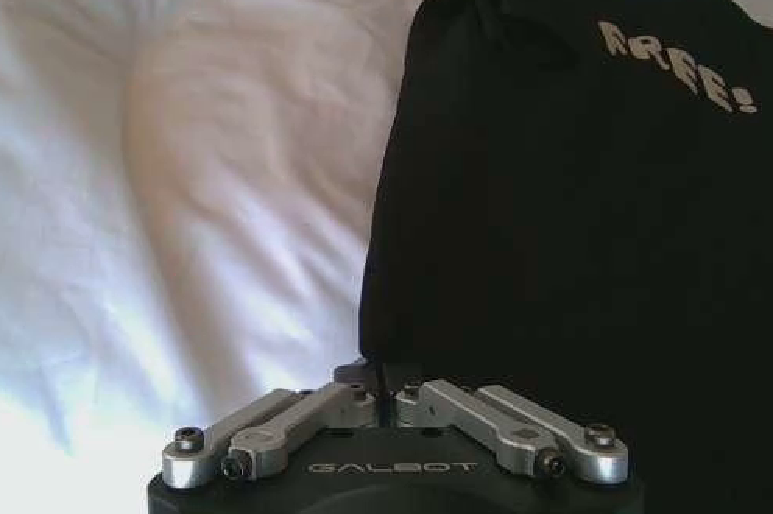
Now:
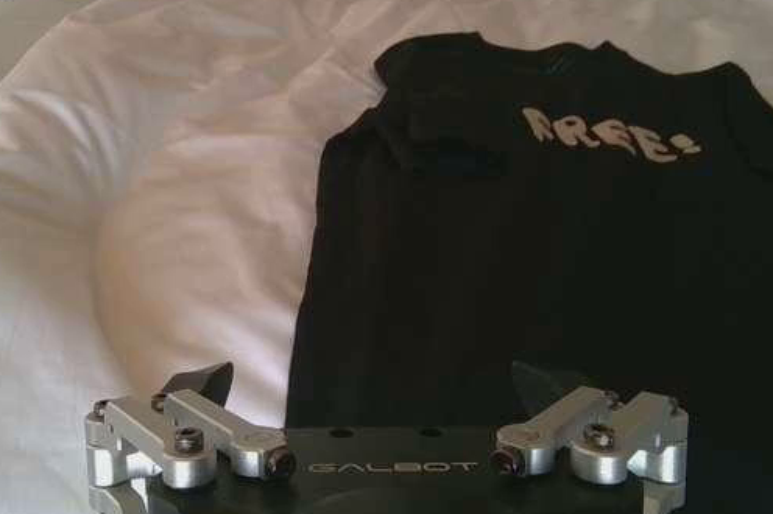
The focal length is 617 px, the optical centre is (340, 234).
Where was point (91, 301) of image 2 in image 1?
[119, 140]
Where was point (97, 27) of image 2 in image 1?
out of view
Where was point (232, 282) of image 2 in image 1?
[261, 154]
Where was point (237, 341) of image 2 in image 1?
[257, 219]
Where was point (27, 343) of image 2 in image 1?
[55, 173]
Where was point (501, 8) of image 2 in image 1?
out of view
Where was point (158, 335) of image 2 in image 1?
[179, 190]
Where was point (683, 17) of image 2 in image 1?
out of view
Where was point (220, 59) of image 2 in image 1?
out of view
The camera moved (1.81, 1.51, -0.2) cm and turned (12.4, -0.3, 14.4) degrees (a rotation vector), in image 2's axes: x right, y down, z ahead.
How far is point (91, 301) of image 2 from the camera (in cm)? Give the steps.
In image 1: (119, 140)
Lens distortion: small
Without the rotation = (119, 140) rotated by (-12.4, 0.3, -14.4) degrees = (123, 330)
Disparity in x = 123 - 91 = 32 px
Pixels from centre = 123 - 340 = -217 px
Depth = (focal length × move right - pixels from centre × move ahead) / disparity = (617 × 1.81 - (-217) × (-0.2)) / 32 = (1116.77 - 43.4) / 32 = 1073.37 / 32 = 33.5 cm
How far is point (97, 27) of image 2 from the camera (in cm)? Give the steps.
In image 1: out of view, so can't triangulate
Depth by eye ≈ 59.6 cm
